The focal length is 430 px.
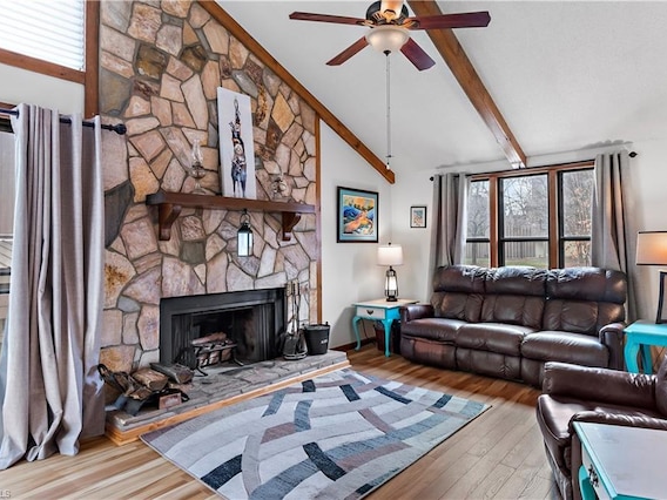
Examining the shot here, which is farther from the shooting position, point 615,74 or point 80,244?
point 615,74

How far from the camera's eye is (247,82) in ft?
14.0

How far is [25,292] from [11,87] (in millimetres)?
1351

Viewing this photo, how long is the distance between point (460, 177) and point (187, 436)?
414cm

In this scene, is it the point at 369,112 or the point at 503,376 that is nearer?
the point at 503,376

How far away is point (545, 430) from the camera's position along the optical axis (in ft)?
7.03

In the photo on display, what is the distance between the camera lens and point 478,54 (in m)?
3.75

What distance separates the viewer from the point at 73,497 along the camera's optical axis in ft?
7.32

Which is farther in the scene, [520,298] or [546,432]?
[520,298]

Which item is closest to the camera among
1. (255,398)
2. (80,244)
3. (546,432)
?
(546,432)

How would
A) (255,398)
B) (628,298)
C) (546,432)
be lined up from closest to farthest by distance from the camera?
1. (546,432)
2. (255,398)
3. (628,298)

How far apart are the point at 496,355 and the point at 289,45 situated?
3652mm

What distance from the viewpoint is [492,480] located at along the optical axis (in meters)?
2.39

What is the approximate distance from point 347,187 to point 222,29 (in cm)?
222

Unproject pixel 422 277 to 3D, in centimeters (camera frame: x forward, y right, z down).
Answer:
(582, 120, 37)

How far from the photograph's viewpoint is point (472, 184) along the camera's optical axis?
5.52 meters

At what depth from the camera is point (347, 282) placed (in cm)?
541

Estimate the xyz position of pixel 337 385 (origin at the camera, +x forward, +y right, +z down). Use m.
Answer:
(3.90, 0.04, 1.23)

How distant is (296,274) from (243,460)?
236 centimetres

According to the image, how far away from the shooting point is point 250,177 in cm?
414

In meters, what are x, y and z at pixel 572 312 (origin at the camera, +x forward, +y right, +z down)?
(4.22, 2.35, 0.62)

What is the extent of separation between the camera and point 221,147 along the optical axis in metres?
3.96

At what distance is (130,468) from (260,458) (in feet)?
2.44
